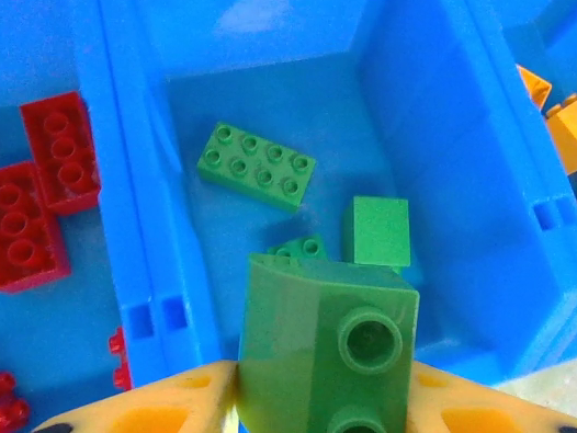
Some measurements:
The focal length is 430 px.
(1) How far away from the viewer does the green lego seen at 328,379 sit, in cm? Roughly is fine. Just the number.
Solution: 7
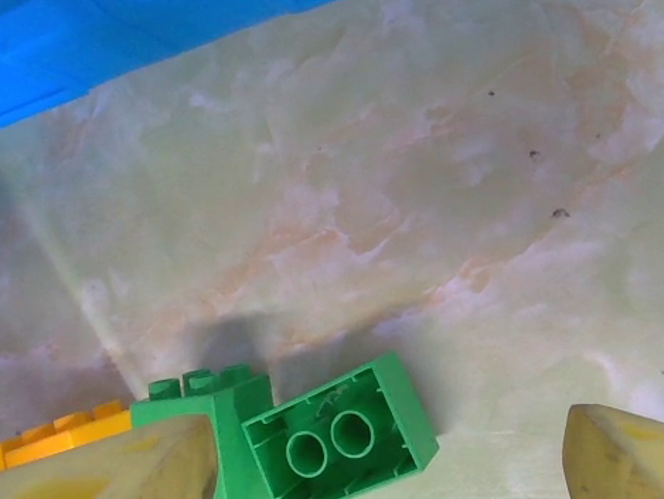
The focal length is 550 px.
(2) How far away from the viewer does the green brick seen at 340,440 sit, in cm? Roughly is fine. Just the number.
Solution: 16
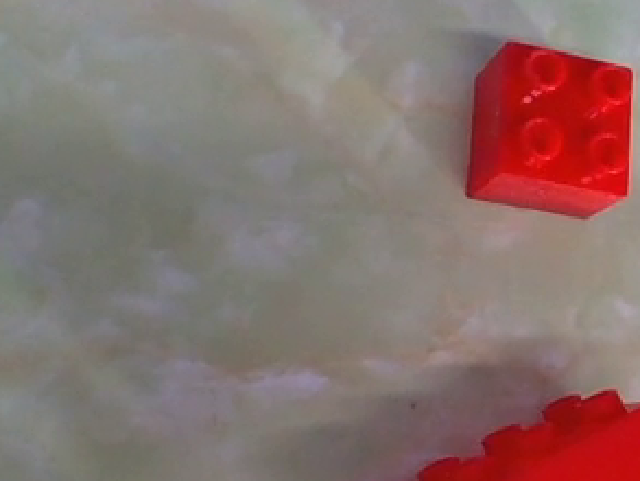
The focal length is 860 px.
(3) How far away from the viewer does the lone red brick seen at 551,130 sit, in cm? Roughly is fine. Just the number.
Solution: 18
